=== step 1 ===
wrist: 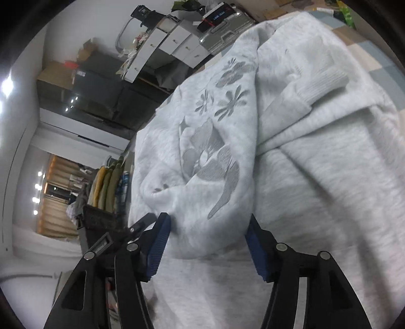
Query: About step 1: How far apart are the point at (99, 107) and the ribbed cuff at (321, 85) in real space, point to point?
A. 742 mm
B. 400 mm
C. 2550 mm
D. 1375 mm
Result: C. 2550 mm
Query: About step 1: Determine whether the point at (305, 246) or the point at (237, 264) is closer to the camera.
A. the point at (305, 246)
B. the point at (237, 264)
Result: A. the point at (305, 246)
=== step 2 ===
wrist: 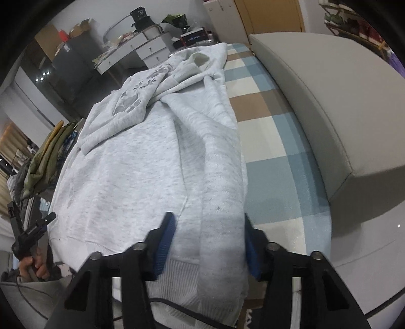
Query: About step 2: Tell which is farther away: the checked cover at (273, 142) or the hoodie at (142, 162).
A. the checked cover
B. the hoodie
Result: B. the hoodie
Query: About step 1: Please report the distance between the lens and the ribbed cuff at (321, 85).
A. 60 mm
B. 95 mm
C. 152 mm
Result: B. 95 mm
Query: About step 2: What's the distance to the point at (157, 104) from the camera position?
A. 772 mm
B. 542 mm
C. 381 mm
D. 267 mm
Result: D. 267 mm
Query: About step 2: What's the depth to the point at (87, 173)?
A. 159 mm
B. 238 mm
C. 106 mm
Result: B. 238 mm
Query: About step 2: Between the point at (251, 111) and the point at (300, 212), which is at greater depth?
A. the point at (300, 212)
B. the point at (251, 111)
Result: B. the point at (251, 111)
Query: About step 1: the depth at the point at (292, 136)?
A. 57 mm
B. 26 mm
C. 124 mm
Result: C. 124 mm
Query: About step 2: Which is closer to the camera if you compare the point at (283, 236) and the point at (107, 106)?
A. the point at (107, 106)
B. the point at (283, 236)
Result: B. the point at (283, 236)
